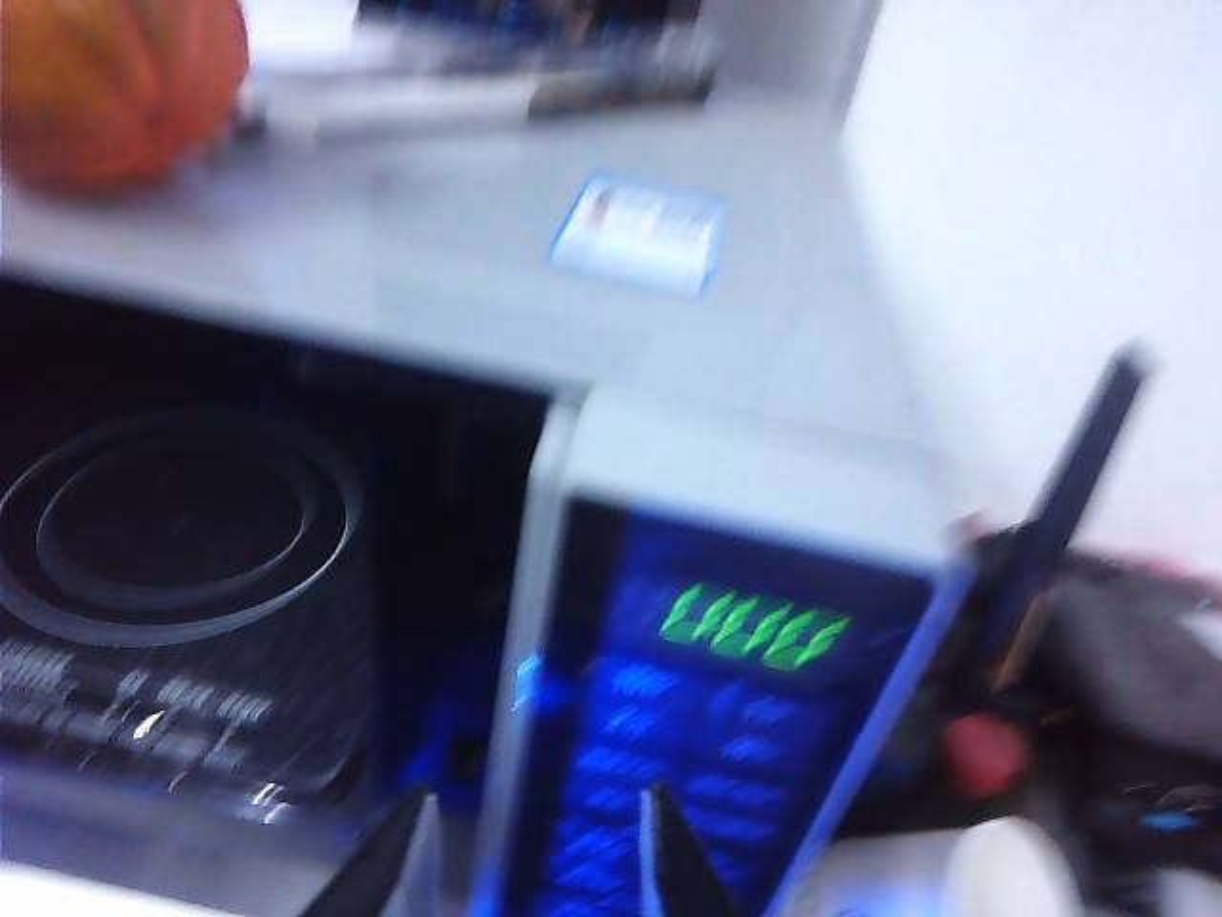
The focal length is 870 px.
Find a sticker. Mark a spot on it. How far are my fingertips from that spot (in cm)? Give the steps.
Where the fingertips would meet: pixel (540, 793), depth ~ 9.6 cm
Sticker: pixel (631, 230), depth ~ 25.5 cm
Ahead = object depth - fingertip depth = 25.5 - 9.6 = 15.9 cm
Right of the fingertips ~ 1.2 cm
Down from the fingertips ~ -10.3 cm
Total distance = sqrt(ahead**2 + right**2 + down**2) = sqrt(15.9**2 + 1.2**2 + (-10.3)**2) = 19.0 cm
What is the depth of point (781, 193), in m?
0.306
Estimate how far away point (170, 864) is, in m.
0.318
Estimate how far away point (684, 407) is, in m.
0.184
